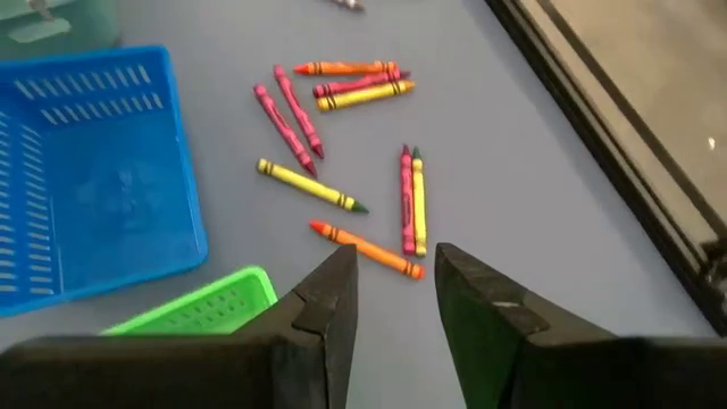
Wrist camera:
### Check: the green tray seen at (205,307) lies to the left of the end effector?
Yes.

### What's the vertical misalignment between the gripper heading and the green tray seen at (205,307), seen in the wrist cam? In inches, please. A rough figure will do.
Down: 3 inches.

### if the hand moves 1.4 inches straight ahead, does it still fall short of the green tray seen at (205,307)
Yes.

